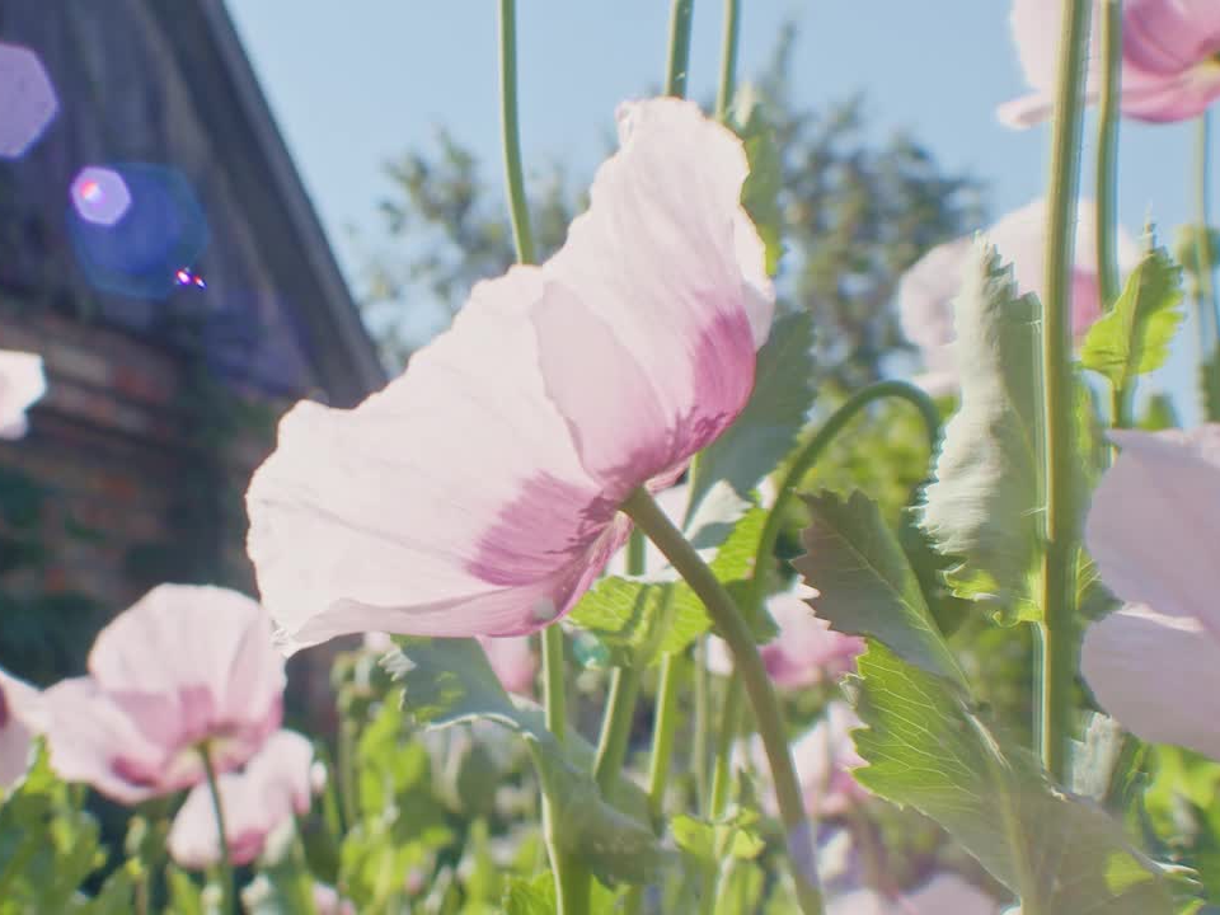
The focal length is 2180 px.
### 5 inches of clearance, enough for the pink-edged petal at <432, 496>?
yes

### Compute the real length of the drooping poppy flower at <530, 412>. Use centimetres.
11.4

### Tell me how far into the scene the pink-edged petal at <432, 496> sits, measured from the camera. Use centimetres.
38.0

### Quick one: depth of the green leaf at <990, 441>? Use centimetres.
38.2

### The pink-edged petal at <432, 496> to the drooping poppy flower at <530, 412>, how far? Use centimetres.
2.2

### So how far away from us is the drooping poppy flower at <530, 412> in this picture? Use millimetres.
378

